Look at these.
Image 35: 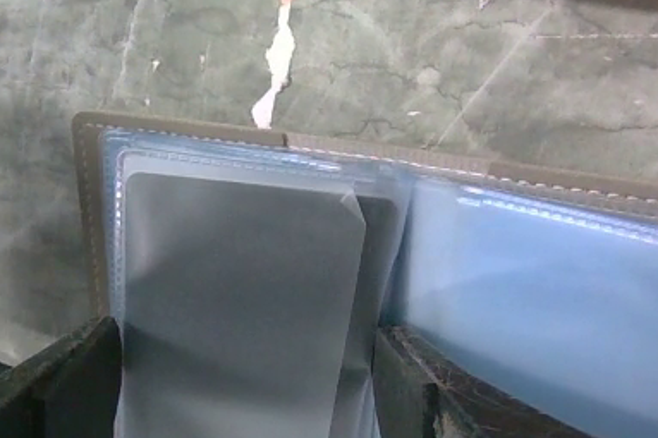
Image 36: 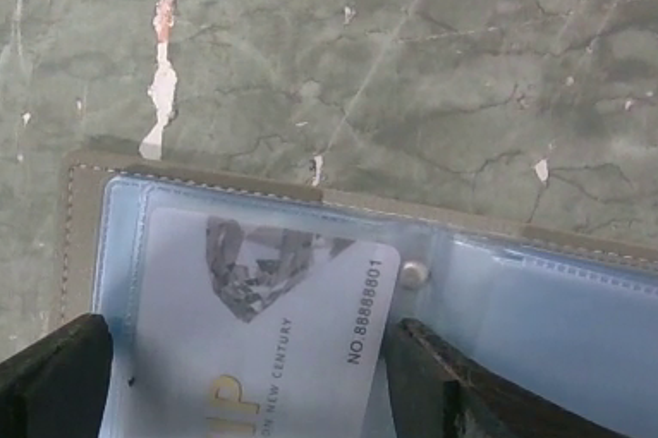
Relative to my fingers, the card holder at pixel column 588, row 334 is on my right.
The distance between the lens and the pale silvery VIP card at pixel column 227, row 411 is 6.2 inches.
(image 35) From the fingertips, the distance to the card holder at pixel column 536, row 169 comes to 2.6 inches.
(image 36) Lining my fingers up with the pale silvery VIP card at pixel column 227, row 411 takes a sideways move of 0.3 inches to the left.
